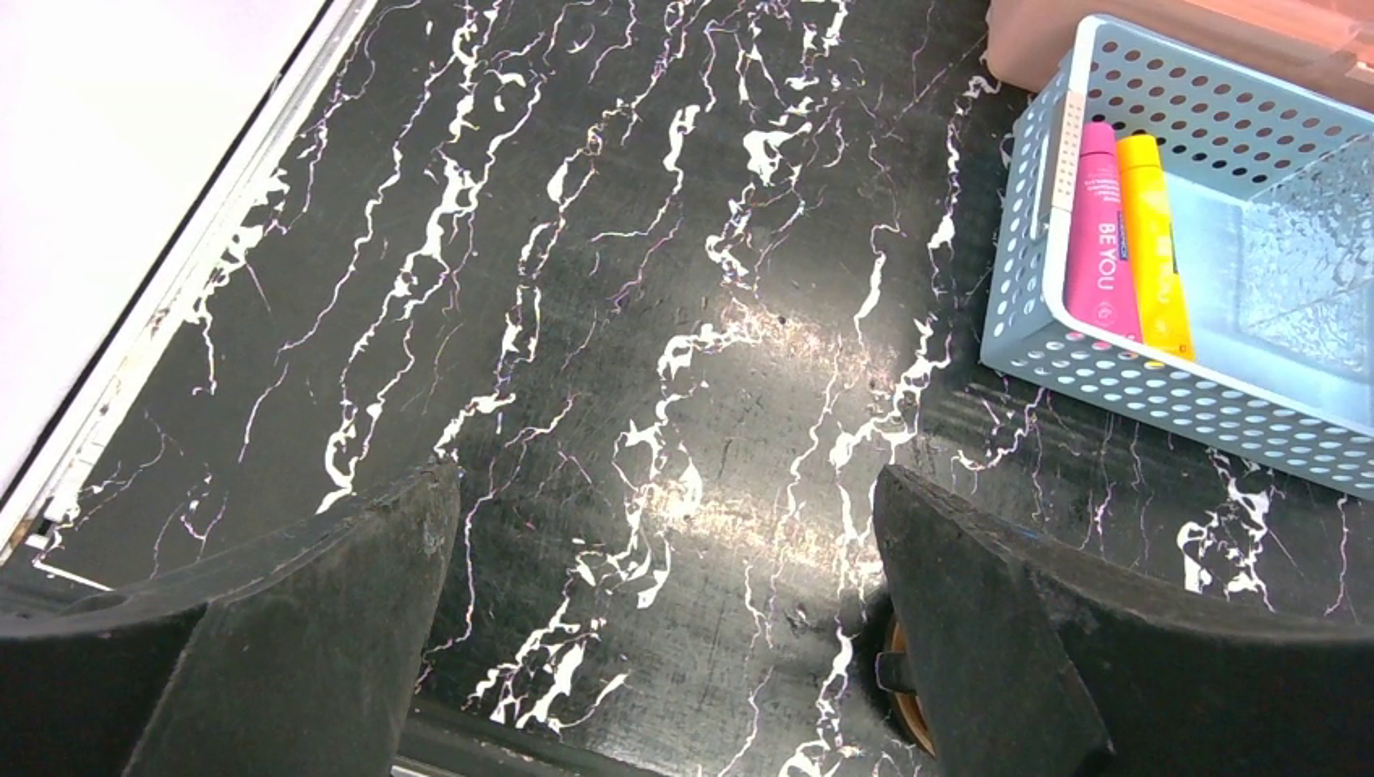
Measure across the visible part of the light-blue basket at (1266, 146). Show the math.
Actual size ≈ 21.8 cm
Opposite edges: (1153, 425), (1276, 79)
Size in pixels = sqrt((1276 - 1153)^2 + (425 - 79)^2) = 367 px
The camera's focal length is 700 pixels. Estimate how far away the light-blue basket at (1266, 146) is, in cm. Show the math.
Distance = focal length * actual size / size in pixels = 700 * 21.8 / 367 = 41.6 cm
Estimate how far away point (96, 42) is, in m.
0.323
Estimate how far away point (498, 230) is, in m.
0.399
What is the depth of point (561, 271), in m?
0.398
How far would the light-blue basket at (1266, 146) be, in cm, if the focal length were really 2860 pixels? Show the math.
Distance = focal length * actual size / size in pixels = 2860 * 21.8 / 367 = 169.9 cm
